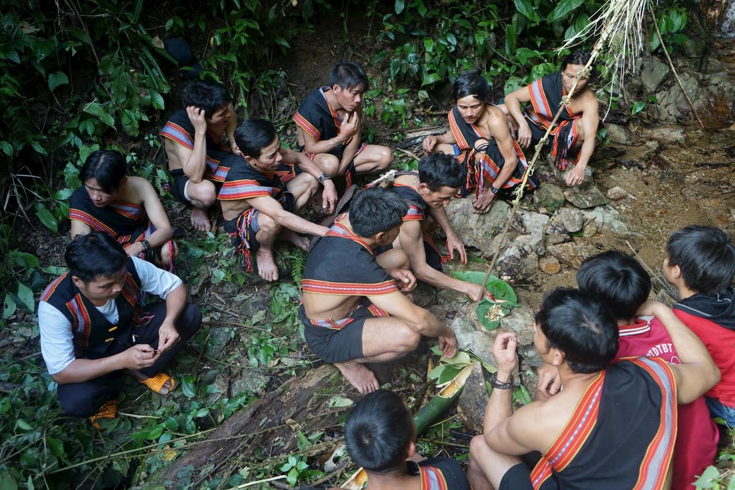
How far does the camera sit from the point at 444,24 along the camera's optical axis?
6.05 meters

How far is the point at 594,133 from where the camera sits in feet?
16.2

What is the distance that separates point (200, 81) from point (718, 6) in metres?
7.19

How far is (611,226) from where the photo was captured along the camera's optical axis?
4977mm

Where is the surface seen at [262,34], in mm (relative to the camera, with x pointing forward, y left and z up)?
(5613, 1158, 2310)

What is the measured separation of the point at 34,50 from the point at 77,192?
4.73ft

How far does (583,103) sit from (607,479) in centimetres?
380

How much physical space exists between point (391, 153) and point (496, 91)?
191 centimetres

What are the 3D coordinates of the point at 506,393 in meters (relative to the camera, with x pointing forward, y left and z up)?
(2.67, -0.73, -0.77)

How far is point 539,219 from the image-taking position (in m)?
4.91

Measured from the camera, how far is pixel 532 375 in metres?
3.50

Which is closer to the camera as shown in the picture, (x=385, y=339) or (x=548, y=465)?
(x=548, y=465)

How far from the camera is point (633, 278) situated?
8.61 feet

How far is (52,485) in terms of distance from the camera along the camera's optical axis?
2986 mm

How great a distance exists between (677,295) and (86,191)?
468 centimetres

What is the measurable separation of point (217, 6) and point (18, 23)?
1.86 meters

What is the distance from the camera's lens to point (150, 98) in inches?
196

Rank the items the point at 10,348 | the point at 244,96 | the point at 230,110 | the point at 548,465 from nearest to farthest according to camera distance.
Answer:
the point at 548,465 < the point at 10,348 < the point at 230,110 < the point at 244,96

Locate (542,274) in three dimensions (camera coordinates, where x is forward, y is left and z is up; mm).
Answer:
(4555, -1565, -261)

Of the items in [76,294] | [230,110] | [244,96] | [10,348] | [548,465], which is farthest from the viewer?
[244,96]

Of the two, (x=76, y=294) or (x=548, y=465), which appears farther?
(x=76, y=294)

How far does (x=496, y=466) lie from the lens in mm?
2621

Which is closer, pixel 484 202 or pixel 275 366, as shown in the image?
pixel 275 366
